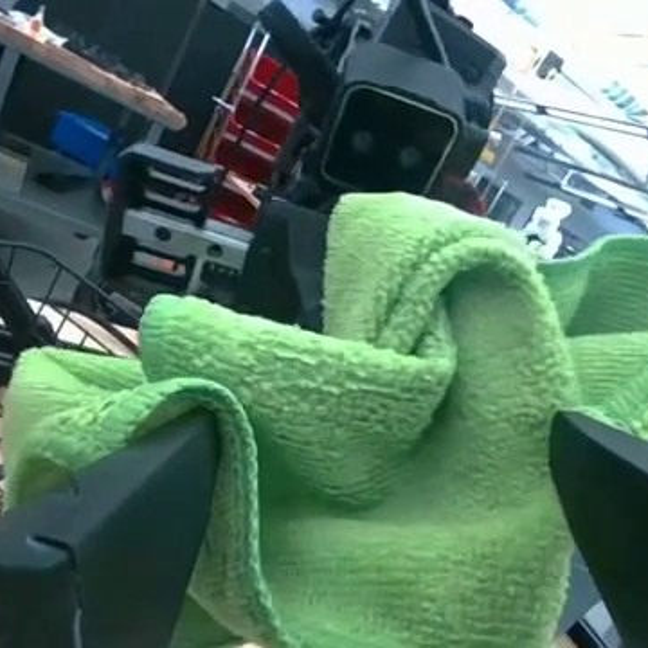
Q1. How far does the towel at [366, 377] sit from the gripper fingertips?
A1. 0.013 meters

